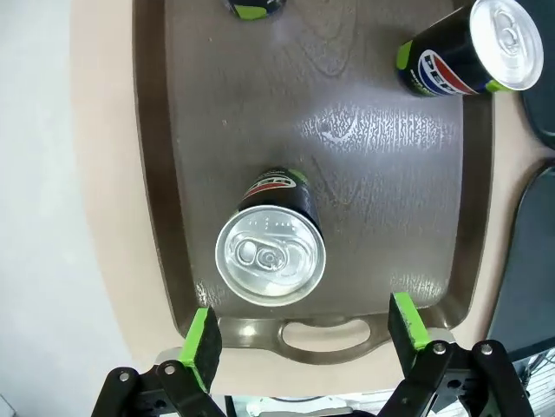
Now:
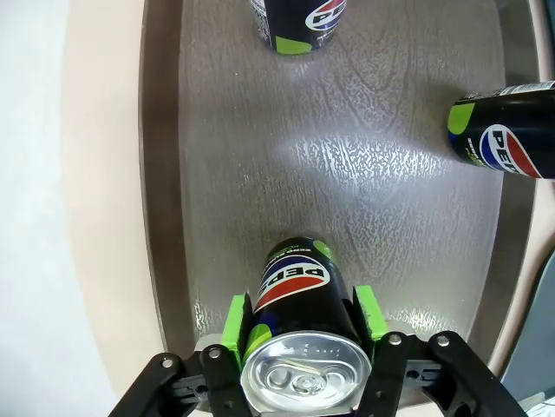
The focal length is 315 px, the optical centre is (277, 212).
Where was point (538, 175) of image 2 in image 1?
[468, 89]
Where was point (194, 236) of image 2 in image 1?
[185, 177]
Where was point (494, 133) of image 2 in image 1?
[425, 58]
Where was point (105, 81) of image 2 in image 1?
[106, 57]
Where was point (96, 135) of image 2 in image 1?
[101, 102]
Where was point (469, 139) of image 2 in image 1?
[411, 70]
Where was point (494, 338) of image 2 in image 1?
[473, 267]
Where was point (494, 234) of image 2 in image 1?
[459, 164]
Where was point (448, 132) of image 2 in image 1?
[397, 69]
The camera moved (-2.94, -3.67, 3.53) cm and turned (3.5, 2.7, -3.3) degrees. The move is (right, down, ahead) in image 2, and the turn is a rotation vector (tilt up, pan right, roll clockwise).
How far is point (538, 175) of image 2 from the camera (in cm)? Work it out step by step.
Same point in image 1: (468, 89)
Lens distortion: too large to triangulate
Depth ~ 12.1 cm
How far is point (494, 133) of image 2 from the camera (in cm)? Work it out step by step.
Same point in image 1: (425, 58)
Lens distortion: too large to triangulate
Depth ~ 14.0 cm
